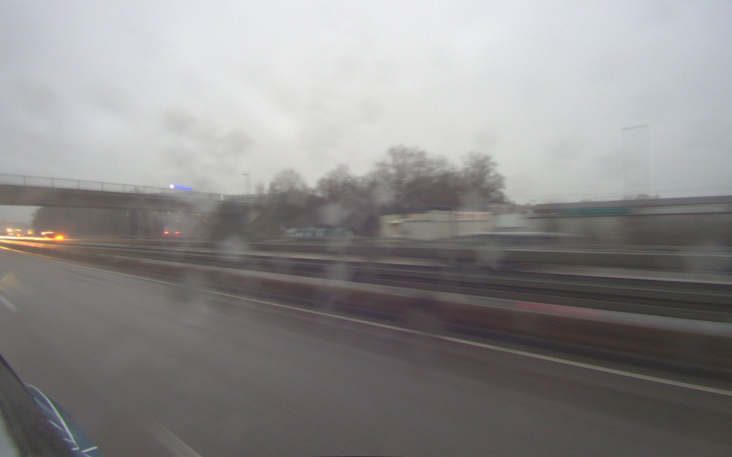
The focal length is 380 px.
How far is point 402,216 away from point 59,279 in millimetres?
34202

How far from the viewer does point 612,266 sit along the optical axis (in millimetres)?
5051

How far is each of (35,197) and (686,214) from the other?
197ft

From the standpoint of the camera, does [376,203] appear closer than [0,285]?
No

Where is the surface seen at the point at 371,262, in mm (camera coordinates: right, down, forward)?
(253, 734, 8208)

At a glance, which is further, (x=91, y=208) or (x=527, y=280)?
(x=91, y=208)

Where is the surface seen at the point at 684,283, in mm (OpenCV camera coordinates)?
(4178, 709, 4907)

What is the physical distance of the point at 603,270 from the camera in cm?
518

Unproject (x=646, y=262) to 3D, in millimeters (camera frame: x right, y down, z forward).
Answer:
(3610, 435, 4801)

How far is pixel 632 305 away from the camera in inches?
183

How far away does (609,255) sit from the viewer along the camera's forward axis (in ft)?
16.5

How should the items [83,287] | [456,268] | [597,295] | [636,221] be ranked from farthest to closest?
[636,221] → [83,287] → [456,268] → [597,295]

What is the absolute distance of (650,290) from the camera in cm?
462

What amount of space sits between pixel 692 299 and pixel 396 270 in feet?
13.6

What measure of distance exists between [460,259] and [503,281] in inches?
34.2

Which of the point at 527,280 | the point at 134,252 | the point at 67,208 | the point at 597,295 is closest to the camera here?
the point at 597,295

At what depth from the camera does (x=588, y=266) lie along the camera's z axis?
5305 mm

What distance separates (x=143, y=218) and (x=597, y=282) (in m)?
59.0

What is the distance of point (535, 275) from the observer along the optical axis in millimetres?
6108

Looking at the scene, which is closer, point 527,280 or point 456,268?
point 527,280

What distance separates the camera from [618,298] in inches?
186

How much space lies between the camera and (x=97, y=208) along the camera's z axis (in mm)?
53704

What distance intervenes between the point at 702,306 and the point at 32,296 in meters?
12.6
